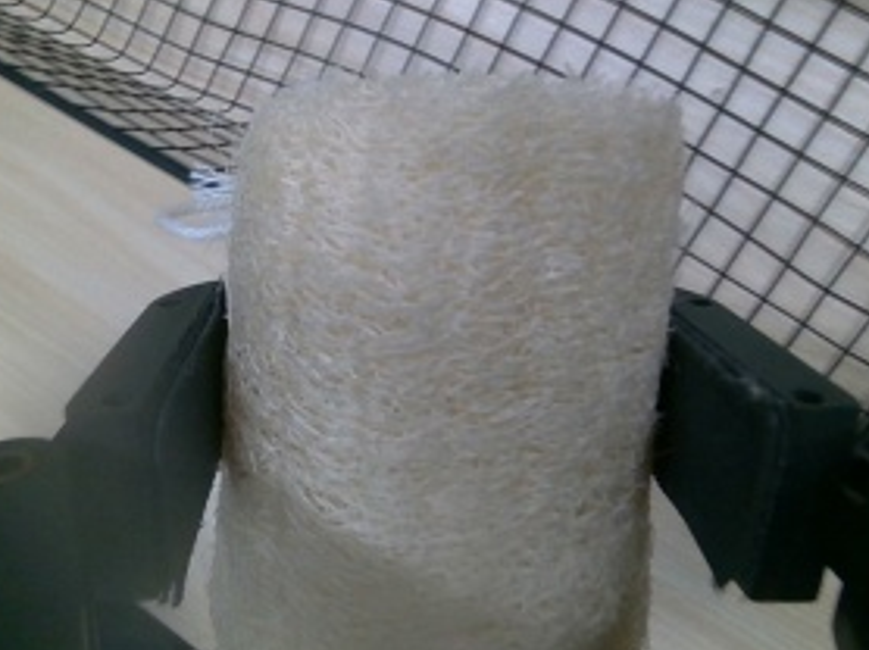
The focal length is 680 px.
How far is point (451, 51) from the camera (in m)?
0.218
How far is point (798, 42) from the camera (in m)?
0.186
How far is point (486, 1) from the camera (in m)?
0.212
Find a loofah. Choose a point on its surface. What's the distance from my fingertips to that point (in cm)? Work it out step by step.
Where the fingertips would meet: at (418, 326), depth ~ 11.2 cm
Loofah: at (454, 217), depth ~ 7.0 cm
Forward = object depth - fingertip depth = 7.0 - 11.2 = -4.2 cm
Right of the fingertips ~ 0.0 cm
Down from the fingertips ~ -1.4 cm
Straight-line distance = sqrt(forward**2 + right**2 + down**2) = sqrt((-4.2)**2 + 0.0**2 + (-1.4)**2) = 4.4 cm
